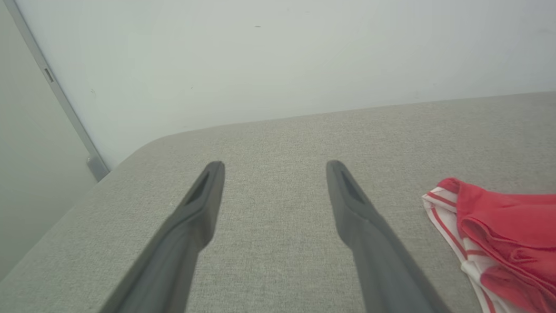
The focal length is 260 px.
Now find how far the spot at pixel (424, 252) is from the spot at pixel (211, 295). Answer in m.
Estimated: 0.184 m.
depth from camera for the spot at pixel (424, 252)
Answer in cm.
Roughly 21.2 cm.
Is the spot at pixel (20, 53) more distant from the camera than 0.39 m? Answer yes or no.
Yes
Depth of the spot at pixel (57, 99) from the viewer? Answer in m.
0.755 m or so.
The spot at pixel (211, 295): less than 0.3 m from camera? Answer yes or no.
Yes
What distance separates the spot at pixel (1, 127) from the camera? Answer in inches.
Close to 24.1 in.
